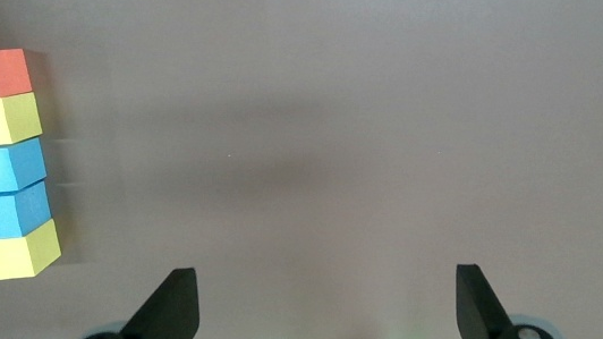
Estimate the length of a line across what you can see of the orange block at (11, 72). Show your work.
True span ≈ 6.0 cm
Edge pixels: (11, 49), (11, 94)
Span in the image = 94 − 49 = 45 px
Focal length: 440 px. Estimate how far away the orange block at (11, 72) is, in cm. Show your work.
Distance = focal length × true span ÷ span in the image = 440 × 6.0 ÷ 45 = 58.7 cm
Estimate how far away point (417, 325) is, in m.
0.703
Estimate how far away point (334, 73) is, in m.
0.620
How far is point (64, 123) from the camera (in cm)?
62.4
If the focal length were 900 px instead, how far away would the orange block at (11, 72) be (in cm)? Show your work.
Distance = focal length × true span ÷ span in the image = 900 × 6.0 ÷ 45 = 120.0 cm
